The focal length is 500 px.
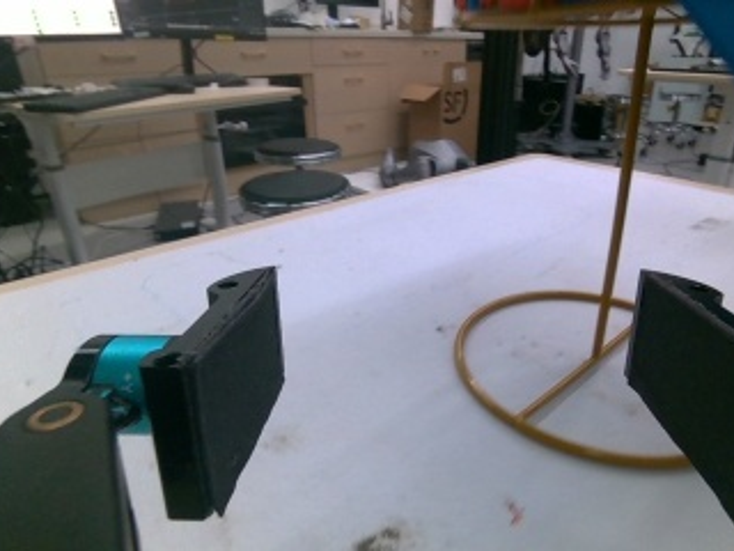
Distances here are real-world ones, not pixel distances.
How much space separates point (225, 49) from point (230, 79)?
2.631 feet

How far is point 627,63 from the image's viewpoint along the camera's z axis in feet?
11.853

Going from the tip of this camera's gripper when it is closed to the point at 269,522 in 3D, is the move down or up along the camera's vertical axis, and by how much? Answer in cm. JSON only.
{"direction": "down", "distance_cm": 8.8}

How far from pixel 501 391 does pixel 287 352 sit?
0.125 meters

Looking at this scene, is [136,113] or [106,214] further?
[106,214]

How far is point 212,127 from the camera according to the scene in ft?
6.427

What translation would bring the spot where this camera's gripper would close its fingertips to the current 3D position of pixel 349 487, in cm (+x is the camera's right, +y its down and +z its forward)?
(-2.5, 8.1, 9.6)

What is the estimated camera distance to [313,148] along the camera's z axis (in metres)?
1.836

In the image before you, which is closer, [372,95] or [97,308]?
[97,308]

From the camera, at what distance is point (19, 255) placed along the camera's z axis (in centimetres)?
195.6

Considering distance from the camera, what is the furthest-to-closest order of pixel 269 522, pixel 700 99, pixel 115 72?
pixel 700 99, pixel 115 72, pixel 269 522

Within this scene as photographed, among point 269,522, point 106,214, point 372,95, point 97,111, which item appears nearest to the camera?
point 269,522

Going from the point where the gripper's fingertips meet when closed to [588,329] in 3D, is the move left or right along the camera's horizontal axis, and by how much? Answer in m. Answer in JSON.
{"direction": "right", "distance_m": 0.124}

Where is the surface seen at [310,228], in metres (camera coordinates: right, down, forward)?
(-0.053, -0.045, 0.484)

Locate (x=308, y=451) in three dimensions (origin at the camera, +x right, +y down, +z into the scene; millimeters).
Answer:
(-26, 79, 228)

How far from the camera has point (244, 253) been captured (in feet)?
1.422

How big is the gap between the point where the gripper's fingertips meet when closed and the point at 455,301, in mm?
239

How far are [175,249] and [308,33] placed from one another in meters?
2.541

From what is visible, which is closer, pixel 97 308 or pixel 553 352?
pixel 553 352

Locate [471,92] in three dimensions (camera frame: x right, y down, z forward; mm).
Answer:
(651, -1131, 3042)

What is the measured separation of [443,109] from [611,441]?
9.688ft

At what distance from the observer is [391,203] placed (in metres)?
0.554

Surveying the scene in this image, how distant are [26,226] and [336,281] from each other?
97.37 inches

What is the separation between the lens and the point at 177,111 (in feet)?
4.560

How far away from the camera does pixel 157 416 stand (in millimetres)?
70

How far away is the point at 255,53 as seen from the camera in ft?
8.388

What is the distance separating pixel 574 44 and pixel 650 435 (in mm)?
3957
